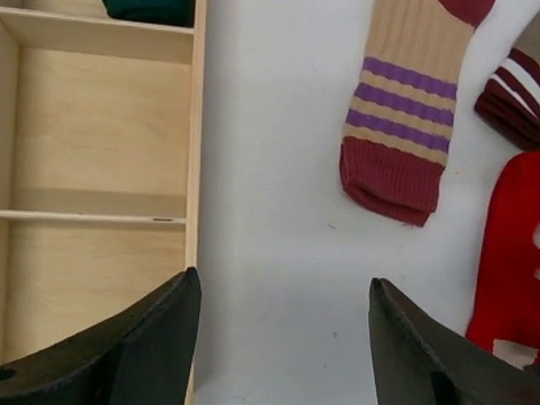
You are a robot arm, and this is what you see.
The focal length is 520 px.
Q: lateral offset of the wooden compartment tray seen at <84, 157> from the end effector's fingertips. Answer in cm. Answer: left: 13.6 cm
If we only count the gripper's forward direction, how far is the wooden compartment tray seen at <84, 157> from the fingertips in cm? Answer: 15.6 cm
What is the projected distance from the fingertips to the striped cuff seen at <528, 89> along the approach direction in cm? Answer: 25.6 cm
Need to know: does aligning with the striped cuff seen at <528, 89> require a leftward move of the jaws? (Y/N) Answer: N
